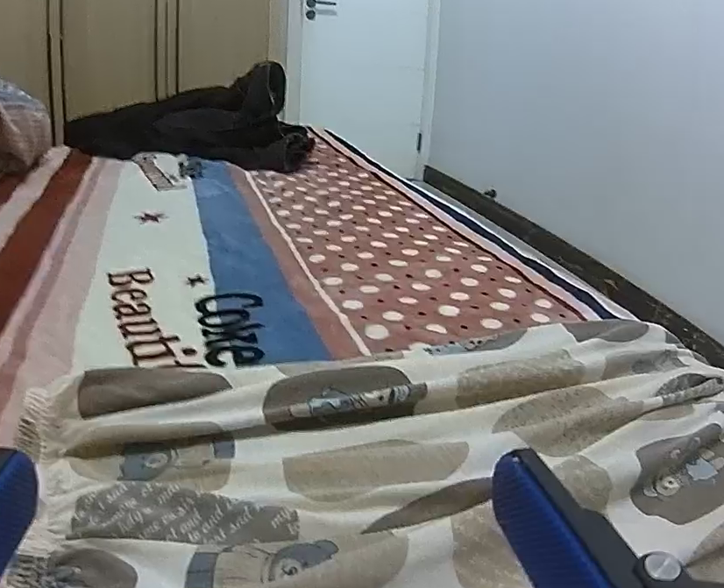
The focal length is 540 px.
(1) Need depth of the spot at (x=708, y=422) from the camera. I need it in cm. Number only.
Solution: 35.5
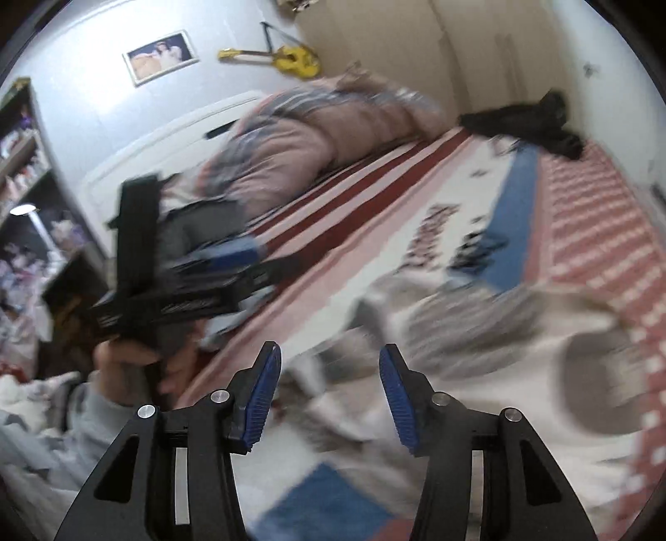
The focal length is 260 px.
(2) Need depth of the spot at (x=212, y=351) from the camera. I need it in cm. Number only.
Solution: 33.0
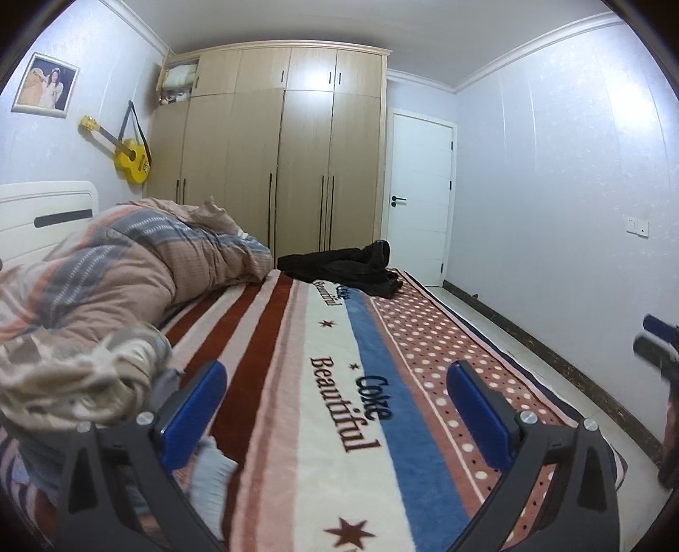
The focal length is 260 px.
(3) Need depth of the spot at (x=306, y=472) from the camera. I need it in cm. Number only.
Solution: 29.5
